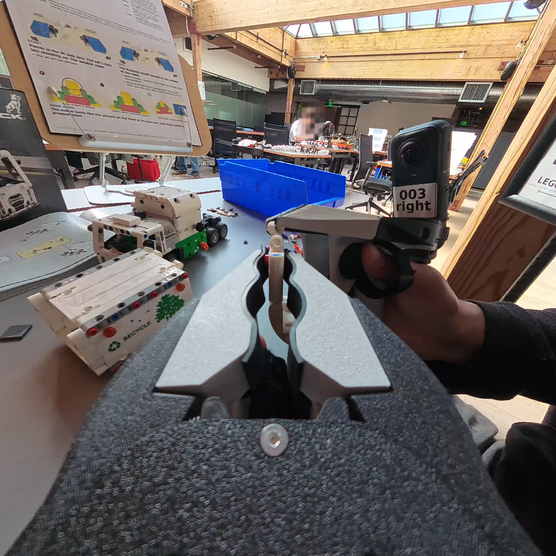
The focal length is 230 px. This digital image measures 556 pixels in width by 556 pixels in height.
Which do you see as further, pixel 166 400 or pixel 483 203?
pixel 483 203

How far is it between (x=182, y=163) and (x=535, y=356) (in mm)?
5424

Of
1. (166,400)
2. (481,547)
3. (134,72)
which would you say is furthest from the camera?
(134,72)

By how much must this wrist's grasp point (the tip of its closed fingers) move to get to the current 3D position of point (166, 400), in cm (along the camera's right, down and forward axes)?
(-2.9, 4.6, -9.2)

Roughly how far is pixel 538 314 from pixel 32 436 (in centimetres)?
40.5

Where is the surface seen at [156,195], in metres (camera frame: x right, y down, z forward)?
(-0.154, -0.105, 0.296)

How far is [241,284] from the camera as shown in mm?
104

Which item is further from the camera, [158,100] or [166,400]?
[158,100]

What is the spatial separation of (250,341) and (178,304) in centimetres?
17.4

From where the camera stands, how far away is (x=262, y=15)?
488.2cm

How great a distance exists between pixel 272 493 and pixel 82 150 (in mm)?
614

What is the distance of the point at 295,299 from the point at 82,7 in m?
0.732

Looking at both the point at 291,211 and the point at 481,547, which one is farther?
the point at 291,211

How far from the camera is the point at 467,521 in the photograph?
40 millimetres

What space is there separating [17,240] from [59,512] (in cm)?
45.6

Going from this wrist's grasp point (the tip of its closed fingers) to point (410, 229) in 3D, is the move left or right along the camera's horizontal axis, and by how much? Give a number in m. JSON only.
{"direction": "right", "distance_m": 0.086}

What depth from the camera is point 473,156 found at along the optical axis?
383.2 centimetres

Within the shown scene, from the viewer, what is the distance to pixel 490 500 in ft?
0.147

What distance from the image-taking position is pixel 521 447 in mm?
216

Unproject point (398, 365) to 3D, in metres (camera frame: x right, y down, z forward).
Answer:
(0.036, 0.026, 0.070)

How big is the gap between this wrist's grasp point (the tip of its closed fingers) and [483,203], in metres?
0.775

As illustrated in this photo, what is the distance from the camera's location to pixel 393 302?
0.675 feet

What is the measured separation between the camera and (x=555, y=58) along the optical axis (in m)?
4.087

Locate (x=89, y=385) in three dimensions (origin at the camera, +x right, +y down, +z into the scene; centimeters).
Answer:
(-14.8, 8.4, 18.3)

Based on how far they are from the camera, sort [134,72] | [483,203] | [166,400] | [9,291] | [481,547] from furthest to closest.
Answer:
[483,203] > [134,72] > [9,291] > [166,400] > [481,547]

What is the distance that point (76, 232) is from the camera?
352 mm

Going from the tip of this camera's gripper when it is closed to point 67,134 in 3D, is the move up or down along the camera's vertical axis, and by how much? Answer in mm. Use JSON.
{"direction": "up", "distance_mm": 247}
